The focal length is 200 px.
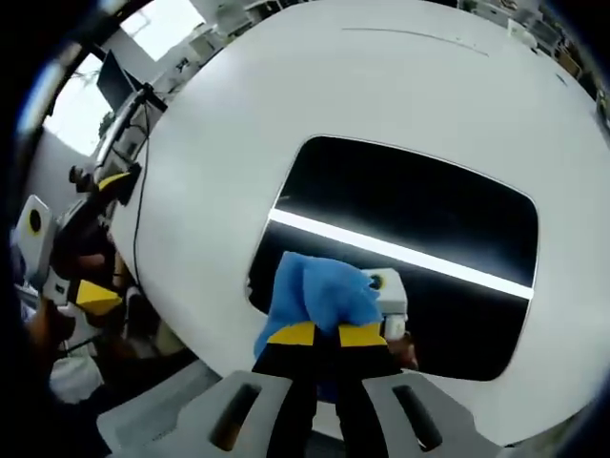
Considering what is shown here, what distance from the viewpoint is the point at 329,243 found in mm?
145

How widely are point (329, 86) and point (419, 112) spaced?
0.112 metres

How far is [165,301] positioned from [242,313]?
0.428 ft

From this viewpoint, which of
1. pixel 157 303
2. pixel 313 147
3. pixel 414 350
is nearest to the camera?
pixel 414 350

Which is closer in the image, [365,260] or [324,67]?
[365,260]

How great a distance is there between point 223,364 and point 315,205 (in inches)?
6.82

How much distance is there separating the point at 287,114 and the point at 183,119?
27.3 centimetres

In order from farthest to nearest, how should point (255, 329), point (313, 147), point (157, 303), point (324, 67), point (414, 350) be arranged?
point (324, 67) → point (157, 303) → point (313, 147) → point (255, 329) → point (414, 350)

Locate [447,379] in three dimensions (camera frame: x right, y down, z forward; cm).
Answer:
(9.7, 10.9, 9.6)

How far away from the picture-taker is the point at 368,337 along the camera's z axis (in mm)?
89

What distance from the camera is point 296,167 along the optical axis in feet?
0.557

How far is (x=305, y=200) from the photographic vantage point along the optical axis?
159 millimetres

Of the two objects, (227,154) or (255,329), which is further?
(227,154)

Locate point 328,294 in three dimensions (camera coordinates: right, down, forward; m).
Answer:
(0.006, 0.032, 0.102)

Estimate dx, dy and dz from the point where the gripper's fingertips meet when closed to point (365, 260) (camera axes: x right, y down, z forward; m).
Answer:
(0.022, -0.037, 0.008)

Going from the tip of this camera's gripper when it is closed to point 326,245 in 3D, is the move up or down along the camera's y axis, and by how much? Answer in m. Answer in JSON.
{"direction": "up", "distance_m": 0.046}

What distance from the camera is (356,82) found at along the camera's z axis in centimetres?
18.7

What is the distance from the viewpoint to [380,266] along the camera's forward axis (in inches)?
5.17

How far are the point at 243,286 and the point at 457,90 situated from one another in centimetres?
31.8

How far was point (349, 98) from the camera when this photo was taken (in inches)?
7.18

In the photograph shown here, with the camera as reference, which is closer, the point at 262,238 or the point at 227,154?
the point at 262,238

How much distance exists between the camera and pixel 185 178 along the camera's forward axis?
0.742 ft

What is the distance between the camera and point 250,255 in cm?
16.5

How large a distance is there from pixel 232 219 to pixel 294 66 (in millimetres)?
257

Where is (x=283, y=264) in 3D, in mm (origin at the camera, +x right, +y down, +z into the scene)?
(-22, 20, 128)

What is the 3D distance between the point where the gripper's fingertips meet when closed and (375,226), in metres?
0.068

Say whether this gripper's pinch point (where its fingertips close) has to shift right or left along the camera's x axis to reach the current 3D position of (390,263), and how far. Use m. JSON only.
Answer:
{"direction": "right", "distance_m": 0.038}
